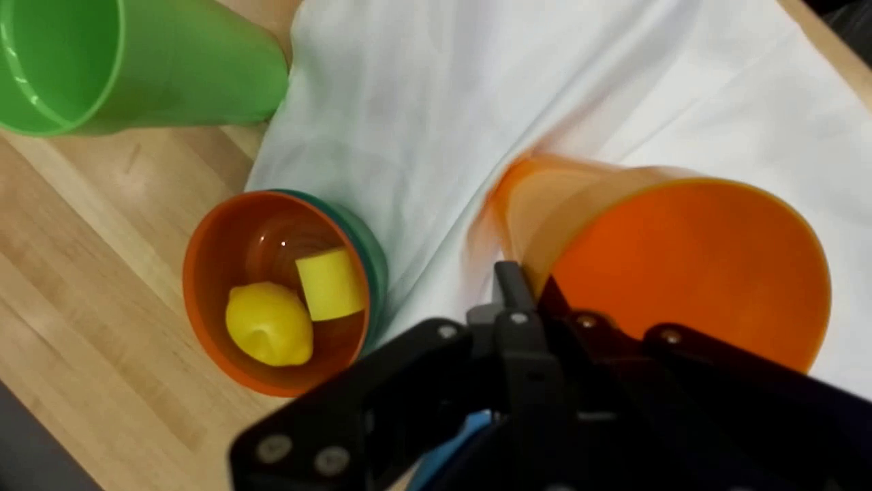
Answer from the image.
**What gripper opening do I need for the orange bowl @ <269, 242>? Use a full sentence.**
The physical width of the orange bowl @ <269, 242> comes out to 119 millimeters.

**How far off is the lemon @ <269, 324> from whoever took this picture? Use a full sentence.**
In camera coordinates, the lemon @ <269, 324> has a depth of 292 millimeters.

